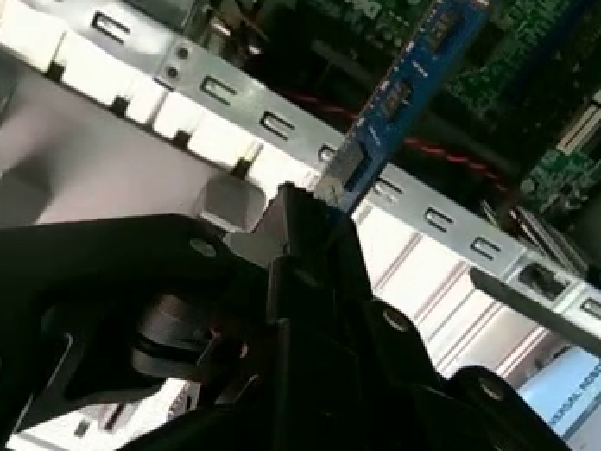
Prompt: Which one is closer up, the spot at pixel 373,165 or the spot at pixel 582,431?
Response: the spot at pixel 373,165

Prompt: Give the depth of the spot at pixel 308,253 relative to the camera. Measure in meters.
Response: 0.139 m

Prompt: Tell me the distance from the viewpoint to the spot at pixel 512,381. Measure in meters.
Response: 0.486 m

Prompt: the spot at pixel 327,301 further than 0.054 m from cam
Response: yes

